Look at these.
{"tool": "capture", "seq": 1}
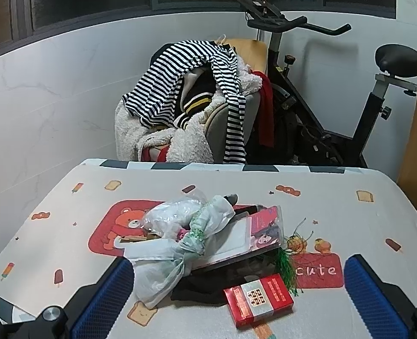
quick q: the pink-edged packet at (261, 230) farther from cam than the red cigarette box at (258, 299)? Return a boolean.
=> True
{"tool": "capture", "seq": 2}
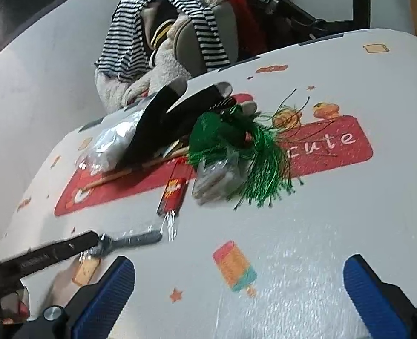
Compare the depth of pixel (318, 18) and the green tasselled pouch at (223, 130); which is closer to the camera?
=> The green tasselled pouch at (223, 130) is closest.
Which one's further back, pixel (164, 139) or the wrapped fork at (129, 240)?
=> Pixel (164, 139), it's more distant.
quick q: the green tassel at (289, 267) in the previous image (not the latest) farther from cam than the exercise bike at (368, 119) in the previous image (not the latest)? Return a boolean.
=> False
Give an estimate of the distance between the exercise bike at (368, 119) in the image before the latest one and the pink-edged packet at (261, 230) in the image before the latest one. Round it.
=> It's about 81 cm.
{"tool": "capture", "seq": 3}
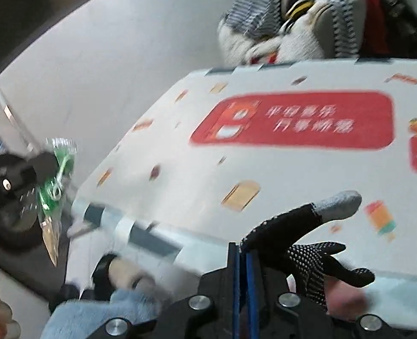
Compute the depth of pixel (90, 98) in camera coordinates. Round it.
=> It's about 120 cm away.
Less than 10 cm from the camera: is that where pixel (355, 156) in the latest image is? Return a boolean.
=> False
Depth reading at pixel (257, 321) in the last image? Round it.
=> About 7 cm.
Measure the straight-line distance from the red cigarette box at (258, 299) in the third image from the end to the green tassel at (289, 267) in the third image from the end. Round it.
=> Straight line: 10 cm.
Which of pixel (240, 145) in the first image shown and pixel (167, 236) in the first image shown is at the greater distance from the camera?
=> It would be pixel (240, 145) in the first image shown.
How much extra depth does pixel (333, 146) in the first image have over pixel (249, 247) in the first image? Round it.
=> It's 65 cm deeper.
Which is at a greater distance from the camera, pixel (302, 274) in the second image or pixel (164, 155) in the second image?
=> Pixel (164, 155) in the second image lies farther out.
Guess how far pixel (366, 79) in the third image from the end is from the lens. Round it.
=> Maybe 107 cm.
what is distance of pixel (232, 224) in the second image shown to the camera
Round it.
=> I'd estimate 22 cm.
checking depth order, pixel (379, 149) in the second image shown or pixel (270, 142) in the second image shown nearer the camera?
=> The closer one is pixel (379, 149) in the second image shown.
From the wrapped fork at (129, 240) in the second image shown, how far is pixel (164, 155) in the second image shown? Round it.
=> Around 12 cm, point to point.
